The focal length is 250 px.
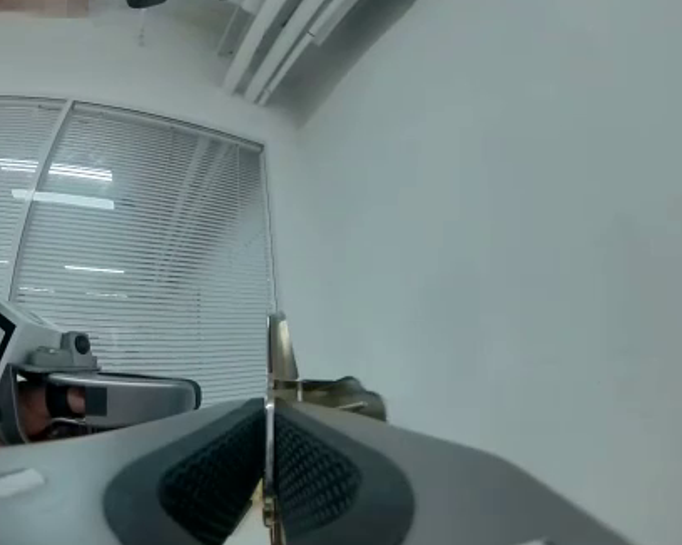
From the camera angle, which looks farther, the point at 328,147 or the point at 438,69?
the point at 328,147

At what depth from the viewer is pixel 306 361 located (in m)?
1.131

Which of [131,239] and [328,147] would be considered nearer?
[131,239]

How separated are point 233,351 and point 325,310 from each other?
51.3 centimetres

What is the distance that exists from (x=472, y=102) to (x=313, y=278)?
1.011 metres

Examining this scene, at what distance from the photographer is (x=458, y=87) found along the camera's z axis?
83.9 centimetres

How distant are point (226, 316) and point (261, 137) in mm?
1063

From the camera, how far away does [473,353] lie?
793 millimetres

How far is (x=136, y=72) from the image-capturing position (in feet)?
2.872

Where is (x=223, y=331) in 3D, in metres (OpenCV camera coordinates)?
(-0.465, 0.246, 0.927)

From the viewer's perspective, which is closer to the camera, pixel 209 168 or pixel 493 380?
pixel 493 380

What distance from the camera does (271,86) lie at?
130.1 cm

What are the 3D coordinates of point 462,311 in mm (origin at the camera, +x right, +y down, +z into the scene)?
(401, 126, 837)

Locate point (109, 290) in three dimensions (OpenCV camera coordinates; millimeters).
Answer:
(-814, 67, 657)

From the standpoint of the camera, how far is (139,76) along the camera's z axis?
2.903 feet

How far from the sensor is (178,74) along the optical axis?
3.467 feet

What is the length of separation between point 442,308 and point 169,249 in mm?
1050

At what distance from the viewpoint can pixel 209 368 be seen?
0.851 metres

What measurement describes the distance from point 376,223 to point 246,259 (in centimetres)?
60.3

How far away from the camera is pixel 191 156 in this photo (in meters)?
1.018

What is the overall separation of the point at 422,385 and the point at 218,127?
153.3cm
